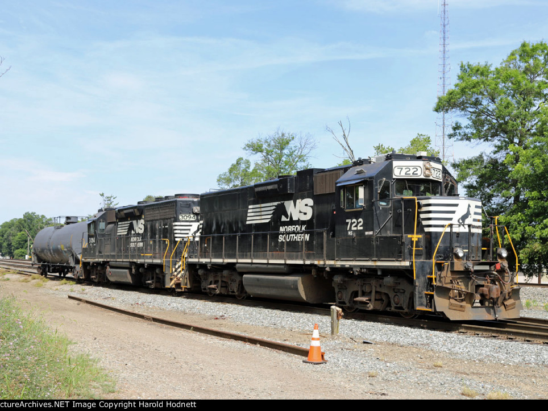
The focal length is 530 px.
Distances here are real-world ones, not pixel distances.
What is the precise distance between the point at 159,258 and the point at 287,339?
40.8 feet

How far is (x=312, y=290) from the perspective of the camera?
15.5 meters

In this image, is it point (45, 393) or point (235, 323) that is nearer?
point (45, 393)

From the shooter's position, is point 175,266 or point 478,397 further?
point 175,266

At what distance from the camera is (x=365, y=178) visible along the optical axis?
43.5ft

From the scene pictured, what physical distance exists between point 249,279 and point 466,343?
8.48 meters

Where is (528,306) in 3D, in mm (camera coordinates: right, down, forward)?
(8105, 3217, 16908)

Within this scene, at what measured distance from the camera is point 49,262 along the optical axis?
37.3m

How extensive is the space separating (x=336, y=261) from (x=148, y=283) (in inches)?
480

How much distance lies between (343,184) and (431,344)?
5086 millimetres

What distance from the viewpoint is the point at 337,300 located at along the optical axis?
14605mm

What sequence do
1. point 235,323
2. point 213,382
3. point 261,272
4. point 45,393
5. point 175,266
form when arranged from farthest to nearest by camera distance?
point 175,266
point 261,272
point 235,323
point 213,382
point 45,393

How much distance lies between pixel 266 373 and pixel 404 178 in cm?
696

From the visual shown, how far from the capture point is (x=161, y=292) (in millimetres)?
23239

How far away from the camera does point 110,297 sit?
22251 mm

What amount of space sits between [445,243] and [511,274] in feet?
5.68

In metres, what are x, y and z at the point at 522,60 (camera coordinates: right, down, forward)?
(11.09, -6.46, 23.71)

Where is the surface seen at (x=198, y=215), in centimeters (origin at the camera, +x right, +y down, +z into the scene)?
(-316, 40, 2210)

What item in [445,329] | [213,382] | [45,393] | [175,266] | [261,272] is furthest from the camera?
[175,266]

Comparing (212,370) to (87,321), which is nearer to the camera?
(212,370)

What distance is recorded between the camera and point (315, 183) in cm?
1555

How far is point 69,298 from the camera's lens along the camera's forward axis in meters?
21.1

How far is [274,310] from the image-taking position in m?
15.8
